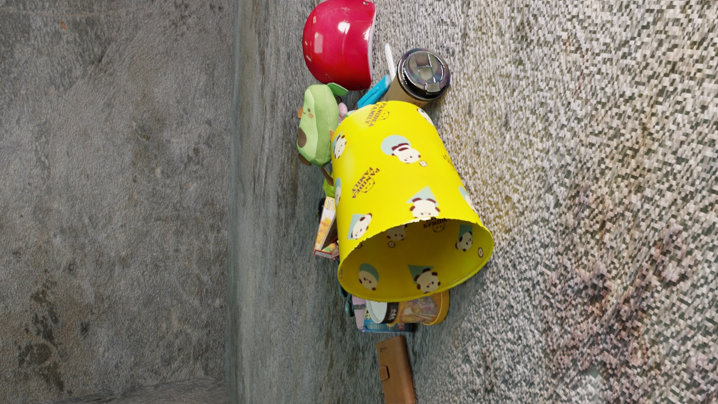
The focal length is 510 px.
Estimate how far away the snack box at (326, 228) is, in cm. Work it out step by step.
Edges: (333, 197), (321, 256)
Physical size ≈ 14.0 cm
Apparent size = √((333 - 321)² + (256 - 197)²) = 60 px
Depth = focal length · physical size / apparent size = 510 · 14.0 / 60 = 119.0 cm
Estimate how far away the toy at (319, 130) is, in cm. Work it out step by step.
Edges: (330, 82), (309, 165)
Physical size ≈ 19.8 cm
Apparent size = √((330 - 309)² + (165 - 82)²) = 86 px
Depth = focal length · physical size / apparent size = 510 · 19.8 / 86 = 117.4 cm
